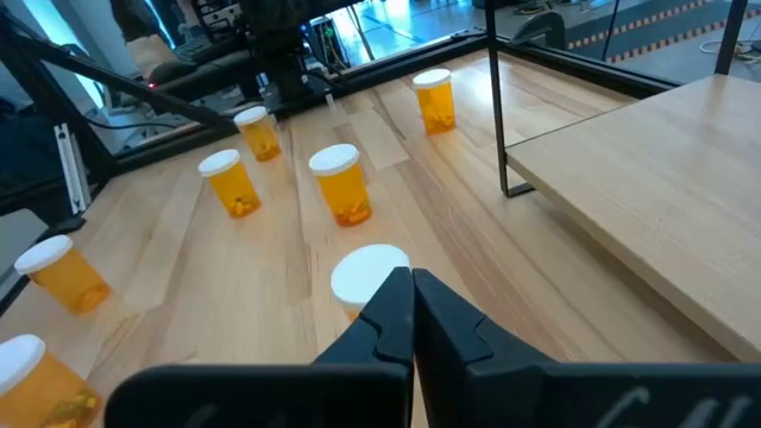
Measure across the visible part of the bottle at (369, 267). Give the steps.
Real size ≈ 4.7 cm
Edges: (336, 300), (394, 244)
Apparent size = √((394 − 336)² + (300 − 244)²) = 81 px
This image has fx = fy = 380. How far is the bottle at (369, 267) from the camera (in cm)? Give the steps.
Depth = focal length × real size ÷ apparent size = 380 × 4.7 ÷ 81 = 22.0 cm
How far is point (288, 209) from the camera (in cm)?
42.3
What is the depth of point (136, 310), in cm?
34.6
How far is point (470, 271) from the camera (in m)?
0.281
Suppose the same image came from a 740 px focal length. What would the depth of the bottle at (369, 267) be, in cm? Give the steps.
Depth = focal length × real size ÷ apparent size = 740 × 4.7 ÷ 81 = 42.9 cm
